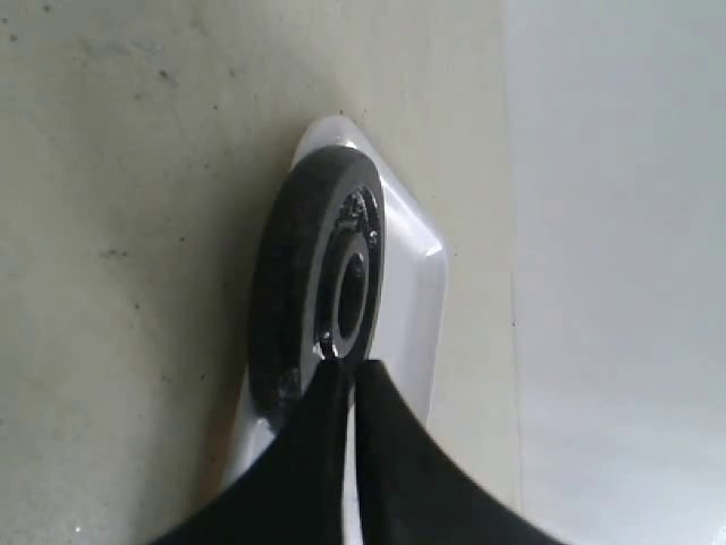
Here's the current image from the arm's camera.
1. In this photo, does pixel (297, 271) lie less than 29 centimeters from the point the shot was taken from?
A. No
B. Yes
B
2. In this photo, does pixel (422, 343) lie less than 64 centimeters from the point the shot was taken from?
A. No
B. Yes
B
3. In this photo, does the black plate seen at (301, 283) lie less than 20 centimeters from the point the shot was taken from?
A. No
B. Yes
B
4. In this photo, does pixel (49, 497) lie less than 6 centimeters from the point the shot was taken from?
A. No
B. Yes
A
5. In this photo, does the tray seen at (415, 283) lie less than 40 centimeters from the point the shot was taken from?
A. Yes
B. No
A
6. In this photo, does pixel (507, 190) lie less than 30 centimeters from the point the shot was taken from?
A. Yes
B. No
B
